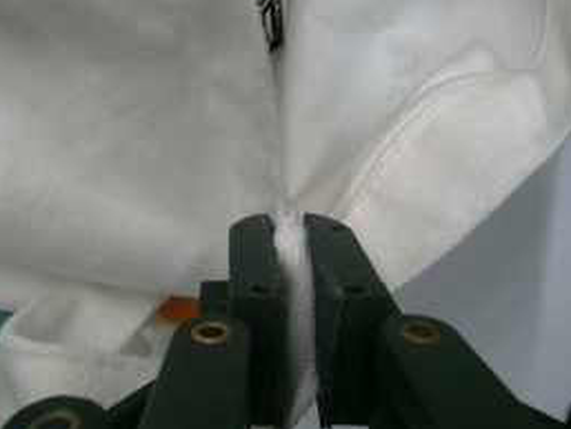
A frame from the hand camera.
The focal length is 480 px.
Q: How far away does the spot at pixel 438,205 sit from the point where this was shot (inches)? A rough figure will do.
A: Somewhere near 5 inches.
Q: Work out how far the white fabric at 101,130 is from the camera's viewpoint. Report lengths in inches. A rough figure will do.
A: 4 inches.
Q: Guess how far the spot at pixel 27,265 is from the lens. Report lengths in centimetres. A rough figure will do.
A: About 11 centimetres from the camera.
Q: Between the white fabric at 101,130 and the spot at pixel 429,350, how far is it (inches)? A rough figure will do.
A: Straight line: 3 inches.
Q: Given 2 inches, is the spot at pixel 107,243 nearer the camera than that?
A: no
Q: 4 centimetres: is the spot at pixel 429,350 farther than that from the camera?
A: yes
